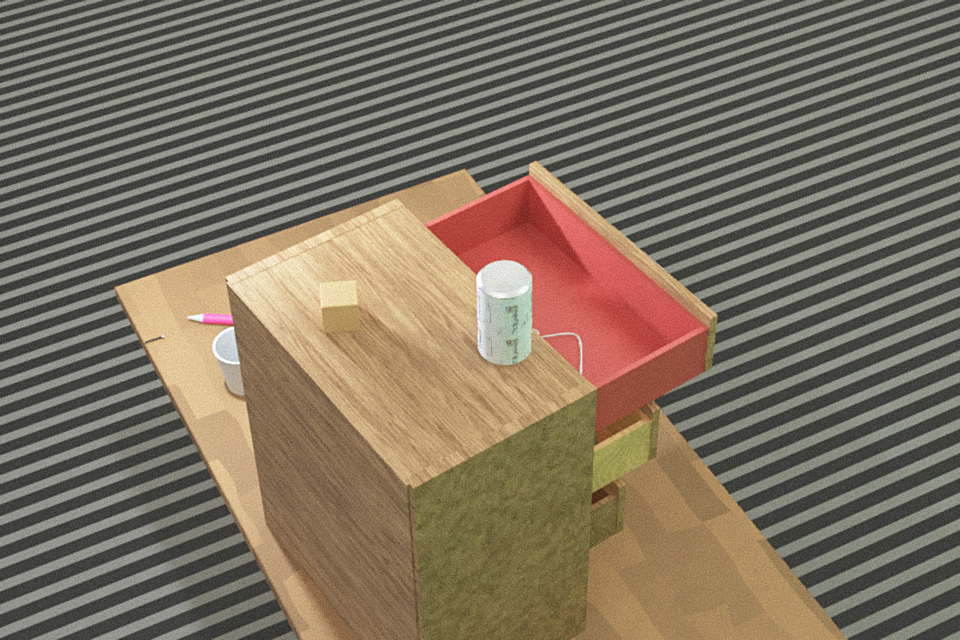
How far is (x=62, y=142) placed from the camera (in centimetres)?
434.7

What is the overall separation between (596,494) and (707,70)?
2422mm

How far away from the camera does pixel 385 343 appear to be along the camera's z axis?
2115 millimetres

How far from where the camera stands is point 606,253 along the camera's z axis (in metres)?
2.304

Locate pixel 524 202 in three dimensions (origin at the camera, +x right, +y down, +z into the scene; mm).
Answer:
(64, -168, 2424)

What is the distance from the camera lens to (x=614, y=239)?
2.286 meters

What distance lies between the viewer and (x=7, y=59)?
15.134ft

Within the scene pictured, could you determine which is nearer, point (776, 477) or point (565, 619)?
point (565, 619)

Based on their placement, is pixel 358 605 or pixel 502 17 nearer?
pixel 358 605

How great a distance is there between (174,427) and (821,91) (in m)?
1.944

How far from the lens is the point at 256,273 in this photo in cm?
221.1

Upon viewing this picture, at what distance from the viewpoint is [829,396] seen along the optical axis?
3668mm

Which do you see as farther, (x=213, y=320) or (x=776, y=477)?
(x=776, y=477)

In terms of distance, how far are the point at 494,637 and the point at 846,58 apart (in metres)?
2.738

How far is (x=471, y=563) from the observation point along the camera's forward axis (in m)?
2.114

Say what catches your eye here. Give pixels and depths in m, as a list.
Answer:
- cube (339, 306): 2.100 m

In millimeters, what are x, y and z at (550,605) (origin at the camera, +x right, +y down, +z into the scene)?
(96, 387, 2297)

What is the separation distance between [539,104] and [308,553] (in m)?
2.241
